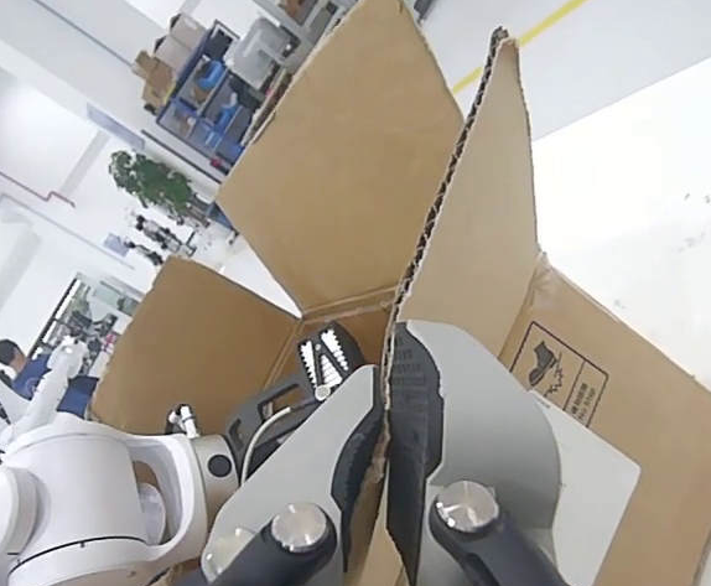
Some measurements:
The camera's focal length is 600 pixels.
<question>What is the depth value of the surface at (638, 263)?</question>
<answer>roughly 423 mm</answer>
<question>how far away is the surface at (52, 554) from the camera in this shot</question>
<answer>roughly 306 mm</answer>
<question>Where along the depth axis is the surface at (191, 537), counting from the camera?</question>
<answer>roughly 352 mm</answer>
<question>what is distance of the surface at (221, 371) to the camera</question>
<answer>roughly 504 mm</answer>
<question>the depth at the surface at (169, 340)?</question>
<answer>roughly 506 mm</answer>
<question>Give me the depth of the surface at (209, 37).</question>
<answer>roughly 6573 mm</answer>
